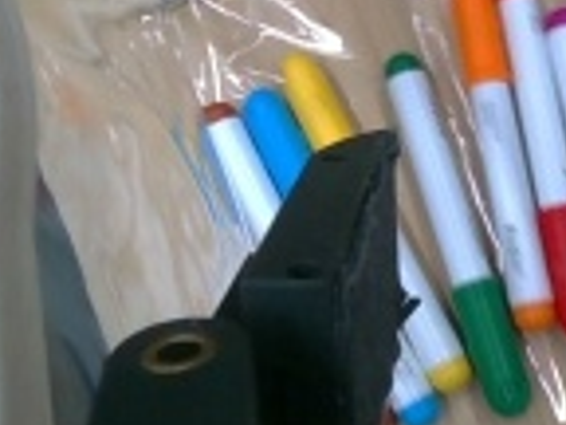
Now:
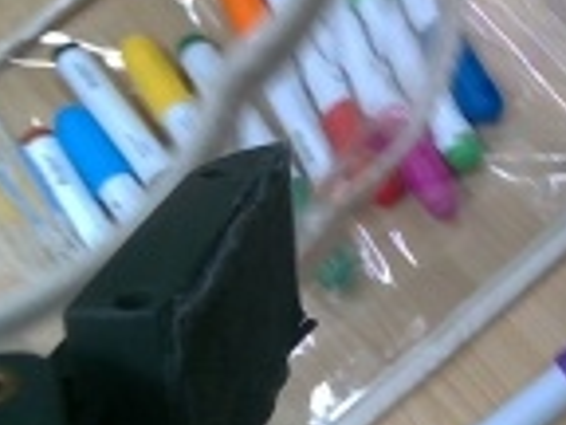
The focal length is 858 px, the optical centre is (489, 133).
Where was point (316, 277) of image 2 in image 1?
hidden
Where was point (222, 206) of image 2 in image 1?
on the gripper
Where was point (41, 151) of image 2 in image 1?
[226, 140]
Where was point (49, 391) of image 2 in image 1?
on the gripper
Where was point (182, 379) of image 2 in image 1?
on the gripper
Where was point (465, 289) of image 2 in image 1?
out of view
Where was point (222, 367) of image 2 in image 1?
on the gripper
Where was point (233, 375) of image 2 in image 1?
on the gripper
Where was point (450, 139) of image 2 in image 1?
out of view
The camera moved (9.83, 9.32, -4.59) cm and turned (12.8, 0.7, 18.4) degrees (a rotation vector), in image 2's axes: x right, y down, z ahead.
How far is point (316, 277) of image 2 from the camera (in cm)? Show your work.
Same point in image 1: hidden, so can't triangulate
Depth by eye ≈ 31.8 cm
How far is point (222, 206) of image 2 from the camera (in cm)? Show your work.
Same point in image 1: it moves with the camera, so can't triangulate
Depth by eye ≈ 8.4 cm
